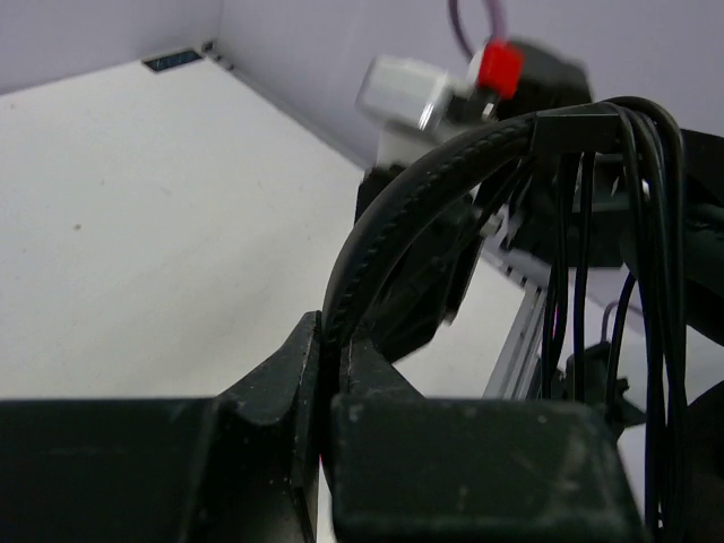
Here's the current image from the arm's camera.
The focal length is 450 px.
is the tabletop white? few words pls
Yes, it's white.
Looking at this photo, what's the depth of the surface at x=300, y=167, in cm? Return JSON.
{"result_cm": 67.2}
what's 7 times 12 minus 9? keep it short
It's 75.
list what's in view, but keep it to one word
Not doable in one word: gripper jaws, curved black band, black cords, white tabletop, blurry machinery with a red part.
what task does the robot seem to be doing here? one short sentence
It seems to be holding up a curved black band with thin black cords hanging from it.
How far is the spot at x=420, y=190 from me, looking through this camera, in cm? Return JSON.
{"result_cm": 10.9}
